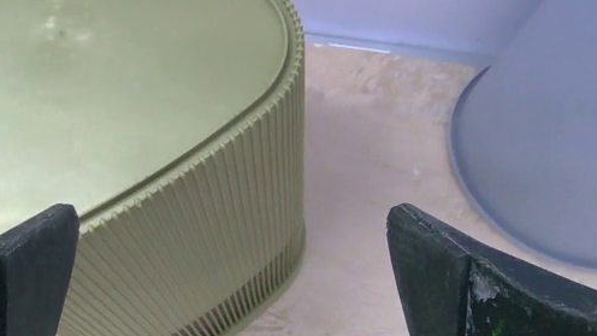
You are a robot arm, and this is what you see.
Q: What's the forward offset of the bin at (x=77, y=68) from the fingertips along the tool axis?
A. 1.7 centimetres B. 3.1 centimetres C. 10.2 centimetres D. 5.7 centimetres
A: C
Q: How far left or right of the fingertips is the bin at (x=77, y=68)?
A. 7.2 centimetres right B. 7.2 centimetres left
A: B
